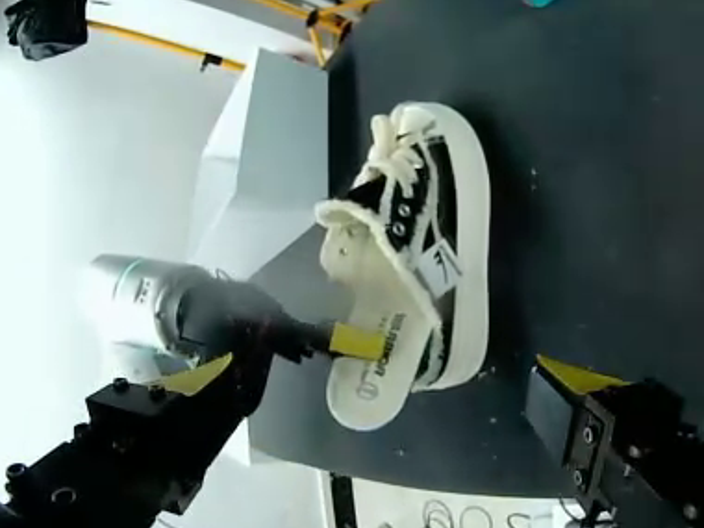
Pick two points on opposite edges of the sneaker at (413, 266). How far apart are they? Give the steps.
Physical span ≈ 13.5 cm
Opposite edges: (325, 266), (486, 266)
Apparent span = 486 - 325 = 161 px
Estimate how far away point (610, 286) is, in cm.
22.6
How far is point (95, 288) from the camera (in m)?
0.349
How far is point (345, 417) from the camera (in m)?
0.263
